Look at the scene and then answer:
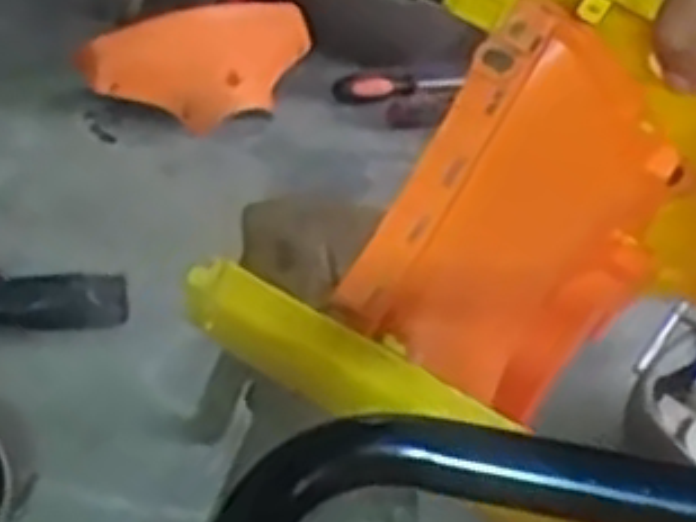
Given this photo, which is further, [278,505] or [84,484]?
[84,484]

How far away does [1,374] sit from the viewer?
1.211 m

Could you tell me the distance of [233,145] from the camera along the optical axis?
1602 millimetres

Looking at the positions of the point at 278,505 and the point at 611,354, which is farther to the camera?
the point at 611,354

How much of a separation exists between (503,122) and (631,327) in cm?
45.9

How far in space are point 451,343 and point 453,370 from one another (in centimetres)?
1.8

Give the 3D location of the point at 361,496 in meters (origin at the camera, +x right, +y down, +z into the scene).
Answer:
(0.010, 0.172, 1.013)

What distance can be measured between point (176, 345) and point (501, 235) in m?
0.558

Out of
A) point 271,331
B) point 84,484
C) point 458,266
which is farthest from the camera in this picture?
point 84,484

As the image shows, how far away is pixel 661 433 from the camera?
1.175m

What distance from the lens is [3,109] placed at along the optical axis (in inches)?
61.41

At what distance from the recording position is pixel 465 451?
331 millimetres

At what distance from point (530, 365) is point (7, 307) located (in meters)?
0.535

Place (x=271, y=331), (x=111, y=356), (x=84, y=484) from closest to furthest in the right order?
(x=271, y=331) < (x=84, y=484) < (x=111, y=356)

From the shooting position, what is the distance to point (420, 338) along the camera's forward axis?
0.755m

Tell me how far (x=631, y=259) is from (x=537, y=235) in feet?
0.657

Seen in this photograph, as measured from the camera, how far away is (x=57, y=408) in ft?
3.925

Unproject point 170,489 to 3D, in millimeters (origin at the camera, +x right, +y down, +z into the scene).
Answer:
(-145, 186, 1119)

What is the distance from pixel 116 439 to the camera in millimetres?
1159

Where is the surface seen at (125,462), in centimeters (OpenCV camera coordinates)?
(-18.5, 16.7, 113.6)

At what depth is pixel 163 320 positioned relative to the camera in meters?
1.287

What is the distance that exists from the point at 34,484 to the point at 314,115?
71.1 cm

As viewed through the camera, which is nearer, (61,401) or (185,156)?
(61,401)
